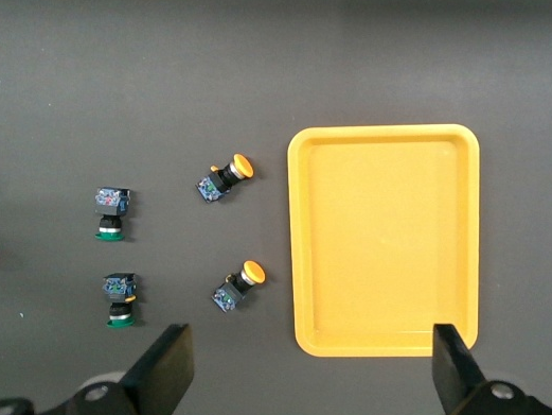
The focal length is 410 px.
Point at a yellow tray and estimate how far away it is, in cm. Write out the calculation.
Pixel: (384, 197)
Edge pixels: (382, 127), (388, 356)
Size in pixels = √((388 − 382)² + (356 − 127)²) = 229 px
Physical size ≈ 33.5 cm
Depth = focal length × physical size / size in pixels = 410 × 33.5 / 229 = 60.0 cm
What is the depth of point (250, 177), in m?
0.616
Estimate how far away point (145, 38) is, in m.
0.605
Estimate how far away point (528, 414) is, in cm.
9.8
